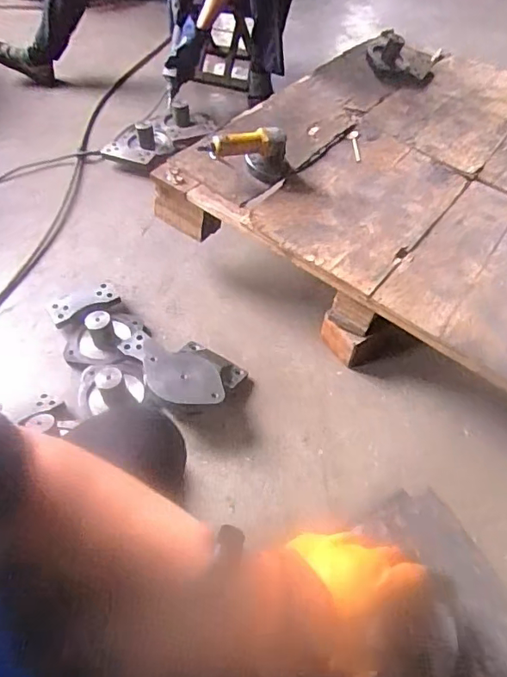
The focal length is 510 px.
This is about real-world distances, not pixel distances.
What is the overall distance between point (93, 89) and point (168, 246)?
92.1cm

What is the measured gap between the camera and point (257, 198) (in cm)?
111.1

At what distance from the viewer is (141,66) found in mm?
2050

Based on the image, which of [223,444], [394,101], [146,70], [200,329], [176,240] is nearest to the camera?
[223,444]

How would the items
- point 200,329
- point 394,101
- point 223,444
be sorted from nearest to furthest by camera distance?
point 223,444 → point 200,329 → point 394,101

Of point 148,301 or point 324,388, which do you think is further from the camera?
point 148,301

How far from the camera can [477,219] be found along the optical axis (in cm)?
118.8

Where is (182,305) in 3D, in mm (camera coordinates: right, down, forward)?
(-167, -77, 1194)

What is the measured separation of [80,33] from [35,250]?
1.449 metres

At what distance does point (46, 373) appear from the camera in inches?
42.04

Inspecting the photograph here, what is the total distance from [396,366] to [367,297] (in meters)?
0.191

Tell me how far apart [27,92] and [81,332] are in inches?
50.52

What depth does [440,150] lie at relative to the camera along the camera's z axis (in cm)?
133.7

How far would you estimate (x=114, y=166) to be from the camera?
59.77 inches

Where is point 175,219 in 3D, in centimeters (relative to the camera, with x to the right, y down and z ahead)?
(-17.4, -26.4, 113.7)

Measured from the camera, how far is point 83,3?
227.6 cm

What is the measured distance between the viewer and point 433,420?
98.8 cm

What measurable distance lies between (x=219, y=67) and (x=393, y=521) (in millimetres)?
1994

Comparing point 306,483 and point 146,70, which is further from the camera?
point 146,70

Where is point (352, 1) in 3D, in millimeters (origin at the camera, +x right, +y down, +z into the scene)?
(450, -1531, 2328)

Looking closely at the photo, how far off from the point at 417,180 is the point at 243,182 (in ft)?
1.454

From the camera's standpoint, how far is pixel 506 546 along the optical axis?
2.845ft

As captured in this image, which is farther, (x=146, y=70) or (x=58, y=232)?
(x=146, y=70)
